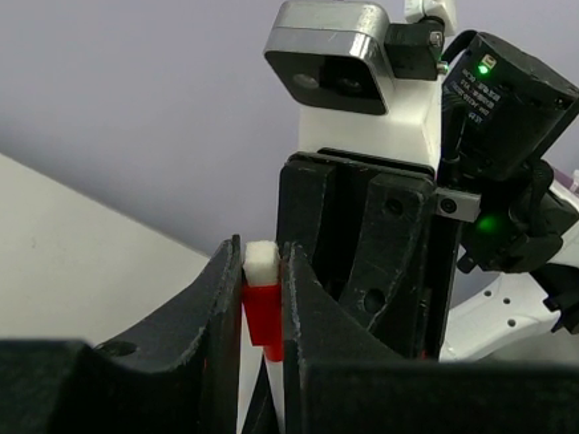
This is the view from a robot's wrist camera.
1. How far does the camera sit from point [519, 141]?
23.9 centimeters, roughly.
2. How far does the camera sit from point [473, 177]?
25.8 centimeters, roughly.
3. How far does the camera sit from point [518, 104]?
23.0 centimeters, roughly.
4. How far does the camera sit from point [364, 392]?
3.3 centimeters, roughly.
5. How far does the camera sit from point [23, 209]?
65.6 centimeters, roughly.
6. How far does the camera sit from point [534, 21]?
58.8 centimeters, roughly.
